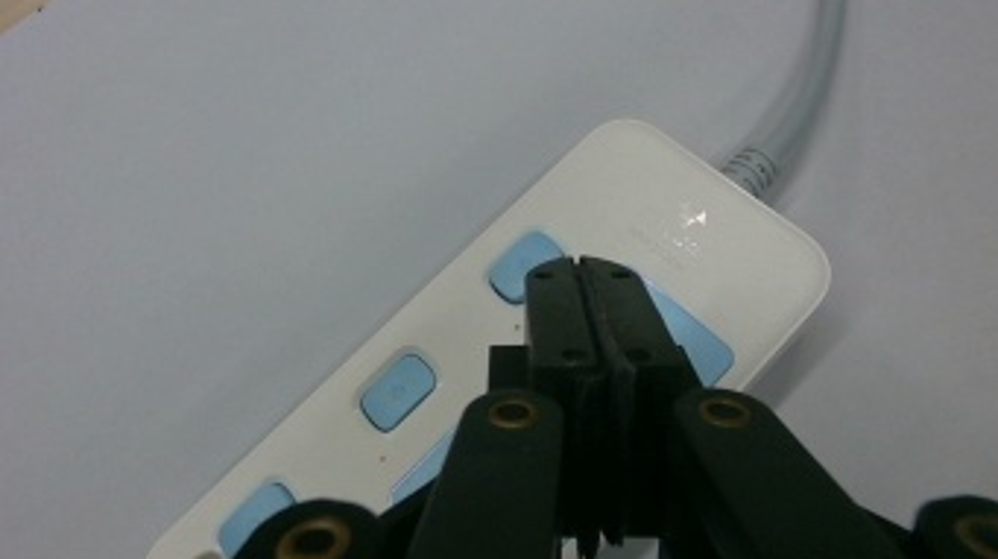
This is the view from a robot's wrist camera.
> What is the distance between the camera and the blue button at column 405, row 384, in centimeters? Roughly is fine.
15 cm.
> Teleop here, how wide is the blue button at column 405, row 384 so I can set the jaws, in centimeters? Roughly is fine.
1 cm.
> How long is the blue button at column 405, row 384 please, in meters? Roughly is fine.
0.02 m.
